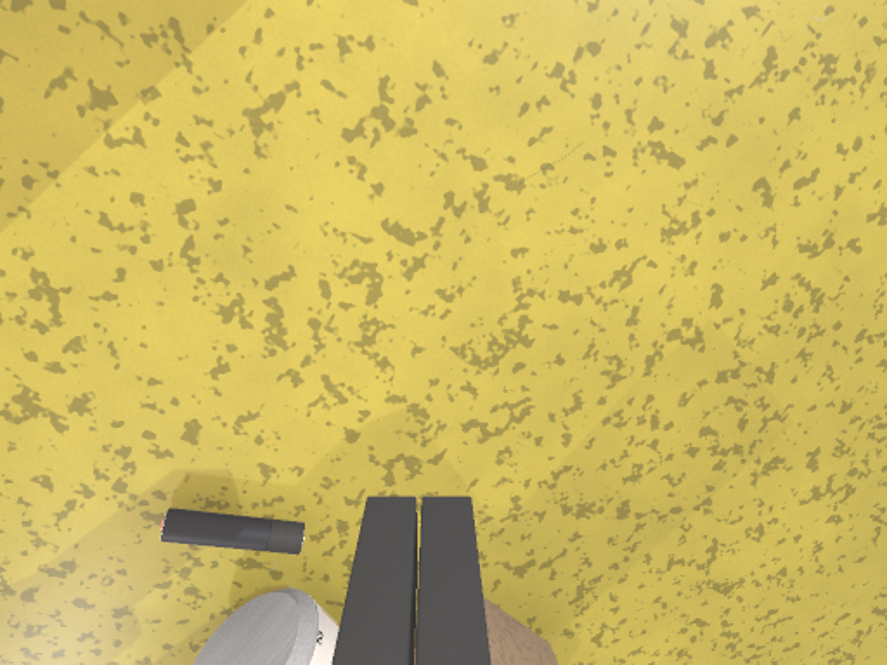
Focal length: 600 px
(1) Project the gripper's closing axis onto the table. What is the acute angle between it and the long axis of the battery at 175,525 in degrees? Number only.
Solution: 16
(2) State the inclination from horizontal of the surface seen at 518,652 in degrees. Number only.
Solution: 90
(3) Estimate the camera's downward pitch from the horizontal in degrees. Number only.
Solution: 65
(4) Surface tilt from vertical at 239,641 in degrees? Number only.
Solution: 0
